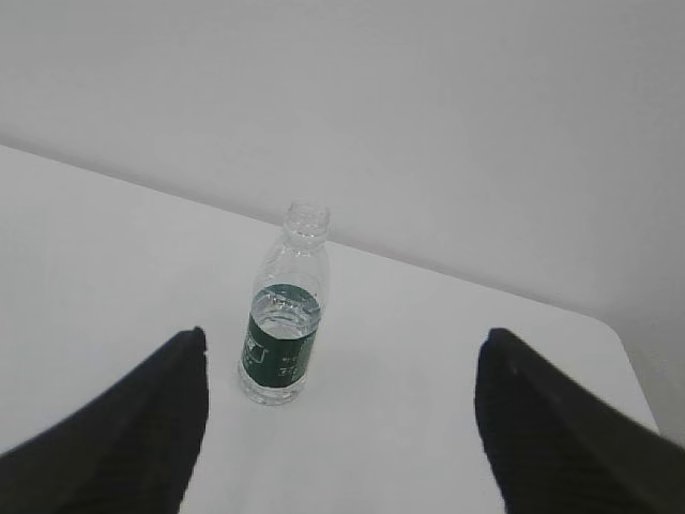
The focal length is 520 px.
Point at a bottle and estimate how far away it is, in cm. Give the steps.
Pixel: (291, 283)
Edges: (252, 295), (322, 312)
Size in pixels = √((322 - 252)² + (312 - 295)²) = 72 px
Real size ≈ 5.4 cm
Distance = focal length · real size / size in pixels = 520 · 5.4 / 72 = 39.0 cm
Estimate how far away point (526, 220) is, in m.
0.615
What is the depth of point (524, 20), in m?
0.498
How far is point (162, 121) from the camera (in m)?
0.619
